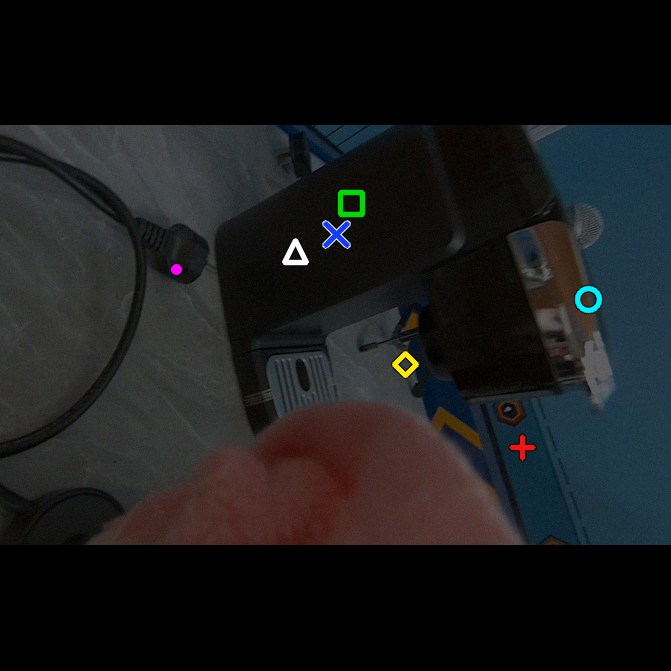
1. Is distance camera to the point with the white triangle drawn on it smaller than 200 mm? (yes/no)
no
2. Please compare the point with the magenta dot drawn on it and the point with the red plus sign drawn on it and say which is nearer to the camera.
the point with the magenta dot drawn on it
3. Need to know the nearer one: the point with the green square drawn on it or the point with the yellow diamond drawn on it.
the point with the green square drawn on it
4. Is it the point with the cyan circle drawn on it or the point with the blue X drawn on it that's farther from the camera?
the point with the blue X drawn on it
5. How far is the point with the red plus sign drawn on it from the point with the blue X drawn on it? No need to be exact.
approximately 563 mm
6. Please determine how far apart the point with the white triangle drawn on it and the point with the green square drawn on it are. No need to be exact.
approximately 53 mm
